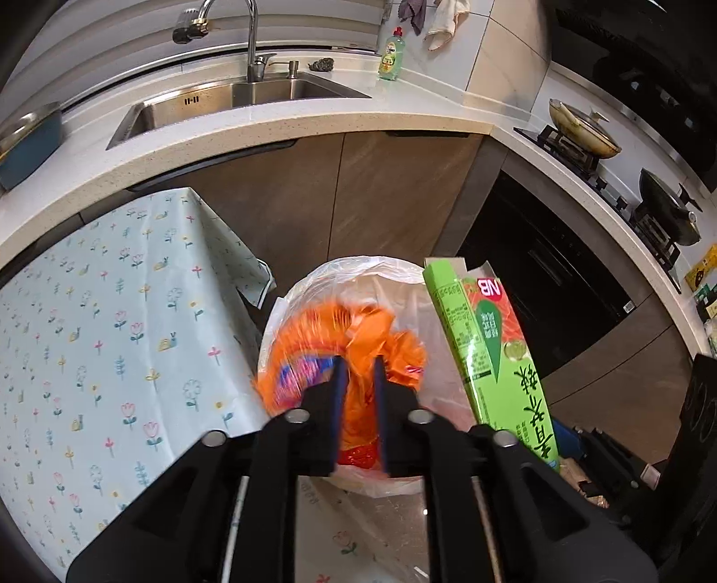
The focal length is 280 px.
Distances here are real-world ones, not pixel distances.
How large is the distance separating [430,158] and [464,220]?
1.115ft

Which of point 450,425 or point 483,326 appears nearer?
point 450,425

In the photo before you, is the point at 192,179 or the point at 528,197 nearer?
the point at 192,179

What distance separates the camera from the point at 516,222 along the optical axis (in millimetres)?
752

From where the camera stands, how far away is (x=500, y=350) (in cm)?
14.8

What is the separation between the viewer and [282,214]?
54.4cm

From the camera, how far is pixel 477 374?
0.455 ft

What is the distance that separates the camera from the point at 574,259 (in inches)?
24.41

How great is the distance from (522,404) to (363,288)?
9.08 inches

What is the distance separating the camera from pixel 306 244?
0.66 m

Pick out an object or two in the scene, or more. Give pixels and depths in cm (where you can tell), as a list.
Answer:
- white bag [314,283]: 29.0 cm
- sink [233,99]: 63.2 cm
- black oven [547,278]: 72.6 cm
- floral cloth [112,337]
- crumpled orange snack wrapper [372,341]: 12.3 cm

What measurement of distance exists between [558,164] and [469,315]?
749mm

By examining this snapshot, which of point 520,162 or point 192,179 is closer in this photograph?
point 192,179

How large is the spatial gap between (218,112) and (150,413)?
1.577ft

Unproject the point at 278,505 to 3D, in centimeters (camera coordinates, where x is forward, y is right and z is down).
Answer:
(4.4, -1.7, 4.6)

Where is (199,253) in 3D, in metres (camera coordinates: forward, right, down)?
(0.263, -0.174, -0.041)

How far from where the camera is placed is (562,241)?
63.4 centimetres

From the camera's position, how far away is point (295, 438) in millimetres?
71
